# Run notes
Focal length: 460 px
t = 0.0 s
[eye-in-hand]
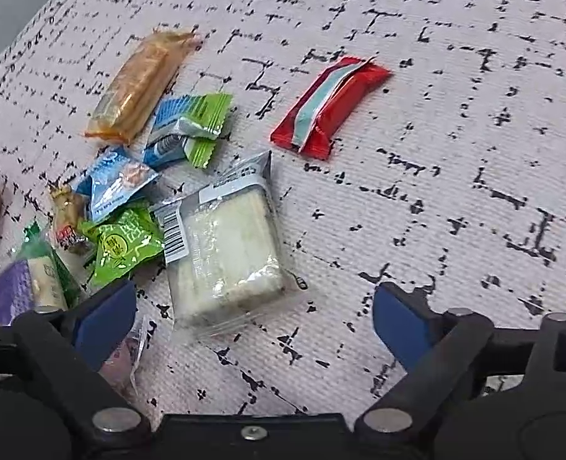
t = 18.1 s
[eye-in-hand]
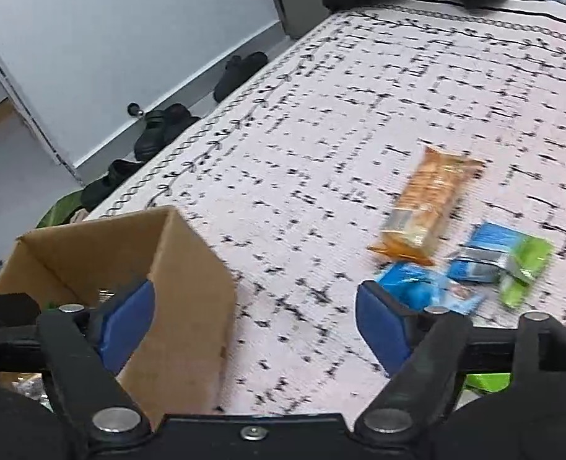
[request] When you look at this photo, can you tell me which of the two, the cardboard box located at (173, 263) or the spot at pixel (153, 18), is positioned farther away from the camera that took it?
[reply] The spot at pixel (153, 18).
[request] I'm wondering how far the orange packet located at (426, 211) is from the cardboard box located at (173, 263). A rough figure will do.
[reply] 7 inches.
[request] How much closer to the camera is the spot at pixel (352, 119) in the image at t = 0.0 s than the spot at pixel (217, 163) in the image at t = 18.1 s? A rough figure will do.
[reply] 9 inches.
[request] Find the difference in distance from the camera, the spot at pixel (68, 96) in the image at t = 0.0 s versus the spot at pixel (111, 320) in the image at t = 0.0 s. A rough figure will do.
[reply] 9 inches.
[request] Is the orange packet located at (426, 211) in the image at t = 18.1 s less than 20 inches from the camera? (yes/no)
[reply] Yes.
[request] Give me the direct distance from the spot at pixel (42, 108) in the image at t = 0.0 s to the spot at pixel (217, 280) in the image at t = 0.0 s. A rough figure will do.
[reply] 11 inches.
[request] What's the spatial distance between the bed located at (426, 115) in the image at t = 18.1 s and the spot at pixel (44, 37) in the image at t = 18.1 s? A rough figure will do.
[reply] 47 inches.
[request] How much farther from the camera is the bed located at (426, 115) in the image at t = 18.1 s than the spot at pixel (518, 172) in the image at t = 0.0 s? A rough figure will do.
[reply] 8 inches.
